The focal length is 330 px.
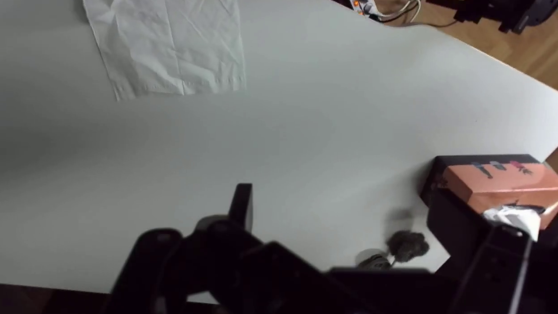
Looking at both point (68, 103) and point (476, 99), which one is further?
point (476, 99)

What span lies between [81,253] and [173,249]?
73.4 cm

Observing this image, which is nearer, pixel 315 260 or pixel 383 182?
pixel 383 182

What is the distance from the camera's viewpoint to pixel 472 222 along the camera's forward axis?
12.6cm

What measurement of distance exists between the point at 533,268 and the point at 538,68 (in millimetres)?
1897

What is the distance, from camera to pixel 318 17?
19.99 inches

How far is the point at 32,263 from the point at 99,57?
0.494 metres

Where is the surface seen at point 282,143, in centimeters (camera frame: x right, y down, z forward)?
(0.6, -2.5, 62.6)

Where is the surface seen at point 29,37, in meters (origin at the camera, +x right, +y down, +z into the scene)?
(-0.343, -0.165, 0.458)

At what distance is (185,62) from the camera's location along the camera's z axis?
1.671 ft

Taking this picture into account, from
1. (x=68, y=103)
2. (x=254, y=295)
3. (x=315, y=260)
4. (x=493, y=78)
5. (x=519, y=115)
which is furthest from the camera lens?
(x=315, y=260)

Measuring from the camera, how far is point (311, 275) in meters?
0.084

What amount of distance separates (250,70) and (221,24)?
0.083 meters

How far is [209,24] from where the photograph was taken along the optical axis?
0.486 meters

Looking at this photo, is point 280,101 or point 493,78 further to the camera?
point 493,78

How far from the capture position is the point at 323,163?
2.193 ft

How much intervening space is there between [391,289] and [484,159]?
74.8 cm

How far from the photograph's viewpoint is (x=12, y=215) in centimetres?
61.7

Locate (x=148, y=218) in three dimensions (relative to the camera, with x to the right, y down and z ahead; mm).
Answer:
(-267, 125, 674)

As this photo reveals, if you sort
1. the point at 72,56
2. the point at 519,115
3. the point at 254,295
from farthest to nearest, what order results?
1. the point at 519,115
2. the point at 72,56
3. the point at 254,295

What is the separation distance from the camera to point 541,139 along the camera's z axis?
2.404 ft

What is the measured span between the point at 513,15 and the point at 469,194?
309 millimetres

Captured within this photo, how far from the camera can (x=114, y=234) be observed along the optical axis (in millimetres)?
685
